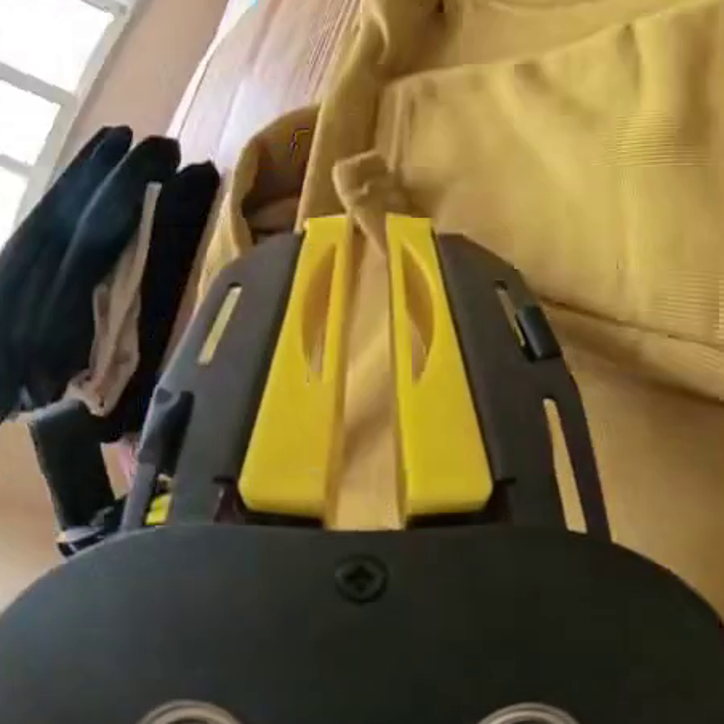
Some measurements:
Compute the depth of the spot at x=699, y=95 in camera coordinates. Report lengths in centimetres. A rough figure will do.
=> Around 11 centimetres.
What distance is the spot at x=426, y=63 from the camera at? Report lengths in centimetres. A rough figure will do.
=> Around 24 centimetres.
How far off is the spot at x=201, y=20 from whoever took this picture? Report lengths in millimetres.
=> Around 1447 millimetres.
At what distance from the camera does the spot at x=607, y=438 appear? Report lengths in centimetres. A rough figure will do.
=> Around 14 centimetres.
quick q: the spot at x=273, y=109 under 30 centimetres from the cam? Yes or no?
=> No.
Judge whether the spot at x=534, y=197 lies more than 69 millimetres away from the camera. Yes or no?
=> Yes.
